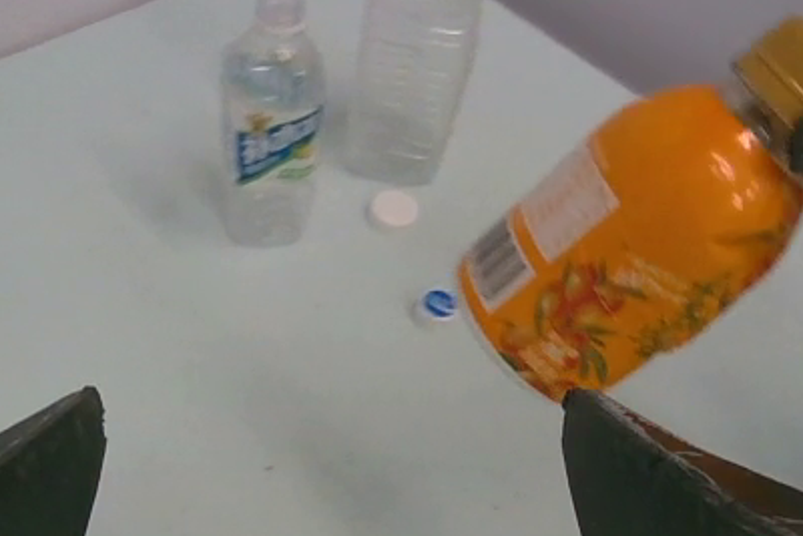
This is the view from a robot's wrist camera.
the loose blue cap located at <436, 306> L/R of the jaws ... right
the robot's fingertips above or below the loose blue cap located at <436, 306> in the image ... below
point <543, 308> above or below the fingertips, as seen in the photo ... above
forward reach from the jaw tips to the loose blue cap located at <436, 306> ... 28.6 centimetres
